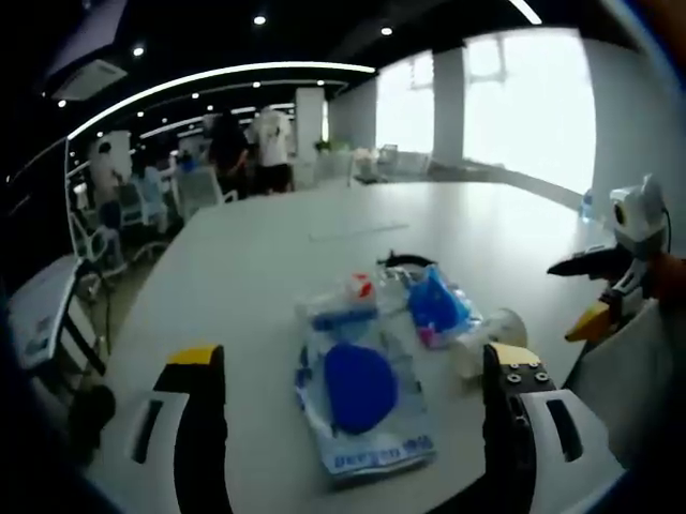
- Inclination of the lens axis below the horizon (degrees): 29
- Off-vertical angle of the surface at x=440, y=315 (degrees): 51
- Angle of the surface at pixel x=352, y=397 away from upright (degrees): 87
